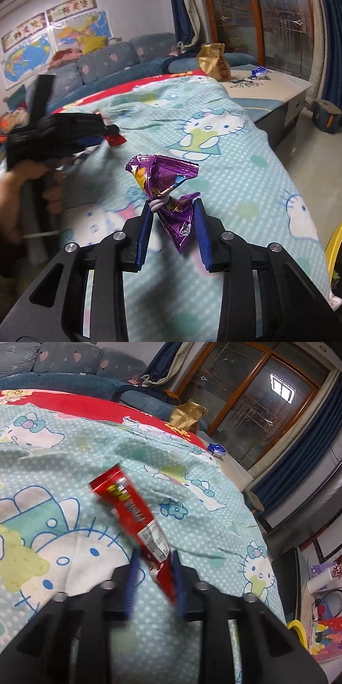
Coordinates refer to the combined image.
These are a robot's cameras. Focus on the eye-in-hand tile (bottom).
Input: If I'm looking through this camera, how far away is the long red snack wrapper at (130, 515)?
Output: roughly 10.5 cm
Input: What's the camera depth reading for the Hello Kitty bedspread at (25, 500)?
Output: roughly 8.4 cm
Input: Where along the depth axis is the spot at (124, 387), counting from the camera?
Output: roughly 142.4 cm
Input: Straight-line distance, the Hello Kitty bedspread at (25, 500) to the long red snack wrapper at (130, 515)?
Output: roughly 8.5 cm
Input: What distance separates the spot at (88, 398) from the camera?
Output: roughly 29.7 cm
